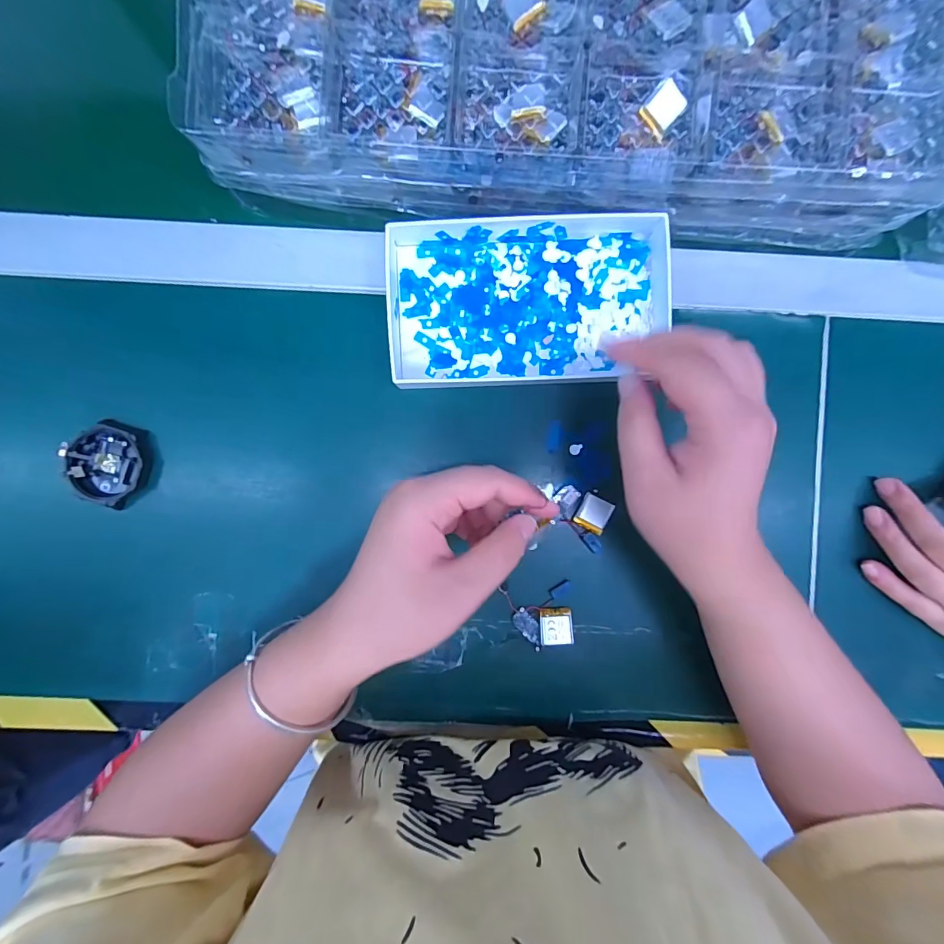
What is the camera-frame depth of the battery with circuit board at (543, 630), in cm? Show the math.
Opposite edges: (514, 627), (573, 627)
Actual size across the view ~ 4.0 cm
Size in pixels = 573 - 514 = 59 px
Focal length ~ 430 px
Depth = focal length * actual size / size in pixels = 430 * 4.0 / 59 = 29.2 cm
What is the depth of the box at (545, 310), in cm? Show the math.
Opposite edges: (386, 301), (671, 290)
Actual size across the view ~ 18.4 cm
Size in pixels = sqrt((671 - 386)**2 + (301 - 290)**2) = 285 px
Depth = focal length * actual size / size in pixels = 430 * 18.4 / 285 = 27.8 cm
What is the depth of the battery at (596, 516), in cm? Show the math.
Opposite edges: (601, 498), (584, 531)
Actual size across the view ~ 2.5 cm
Size in pixels = sqrt((601 - 584)**2 + (531 - 498)**2) = 37 px
Depth = focal length * actual size / size in pixels = 430 * 2.5 / 37 = 29.1 cm
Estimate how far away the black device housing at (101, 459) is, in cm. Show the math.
Opposite edges: (58, 455), (156, 455)
Actual size across the view ~ 6.5 cm
Size in pixels = 156 - 58 = 98 px
Depth = focal length * actual size / size in pixels = 430 * 6.5 / 98 = 28.5 cm
